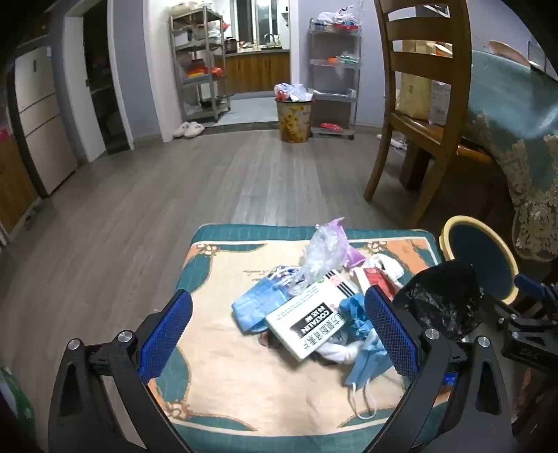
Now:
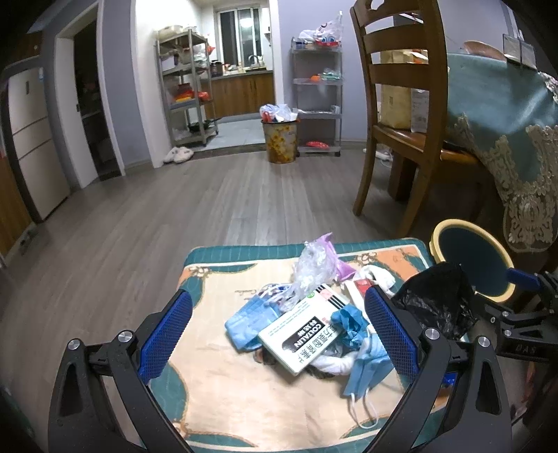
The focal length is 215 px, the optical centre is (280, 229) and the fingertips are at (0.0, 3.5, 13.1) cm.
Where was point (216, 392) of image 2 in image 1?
[219, 373]
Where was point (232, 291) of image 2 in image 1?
[240, 270]
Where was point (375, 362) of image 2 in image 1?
[380, 354]
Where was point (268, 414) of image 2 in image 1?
[270, 398]
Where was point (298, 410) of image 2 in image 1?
[299, 396]
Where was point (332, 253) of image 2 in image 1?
[343, 238]
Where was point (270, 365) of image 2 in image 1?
[275, 349]
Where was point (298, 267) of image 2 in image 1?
[308, 250]
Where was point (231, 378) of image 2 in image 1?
[234, 359]
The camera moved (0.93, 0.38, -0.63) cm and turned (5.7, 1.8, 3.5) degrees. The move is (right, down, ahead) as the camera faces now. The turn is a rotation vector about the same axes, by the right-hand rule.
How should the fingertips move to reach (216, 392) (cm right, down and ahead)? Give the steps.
Match in image 1: (219, 373)
Lens distortion: too large to triangulate
Depth ≈ 21.5 cm
Right of the camera ≈ -8.4 cm
Down from the camera ≈ 21.7 cm
Offset = (right, down, depth) - fingertips = (-8.4, 21.7, 21.5) - (0.0, 3.5, 13.1) = (-8.4, 18.2, 8.4) cm
Between the fingers? no
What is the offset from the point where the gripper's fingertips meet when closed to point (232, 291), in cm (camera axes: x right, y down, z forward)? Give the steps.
Match in image 1: (240, 270)
Lens distortion: small
With the camera's turn undone = (240, 270) rotated by (-5.7, -1.8, -3.5) degrees = (235, 296)
Parallax in y = 296 - 291 = 5 px, too small to triangulate
Depth ≈ 35.3 cm
Right of the camera ≈ -8.3 cm
Down from the camera ≈ 10.6 cm
Offset = (right, down, depth) - fingertips = (-8.3, 10.6, 35.3) - (0.0, 3.5, 13.1) = (-8.3, 7.1, 22.2) cm
Between the fingers? no
